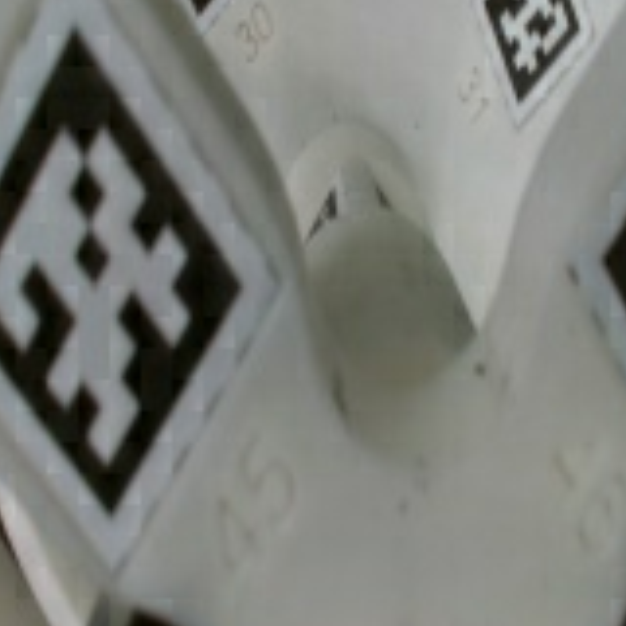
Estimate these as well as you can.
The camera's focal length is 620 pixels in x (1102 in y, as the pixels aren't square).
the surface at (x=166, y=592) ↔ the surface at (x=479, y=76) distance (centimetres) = 12.9
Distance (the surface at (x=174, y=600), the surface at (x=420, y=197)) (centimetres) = 12.1
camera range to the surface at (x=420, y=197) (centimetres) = 17.5
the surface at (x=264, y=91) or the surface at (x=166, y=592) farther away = surface at (x=264, y=91)
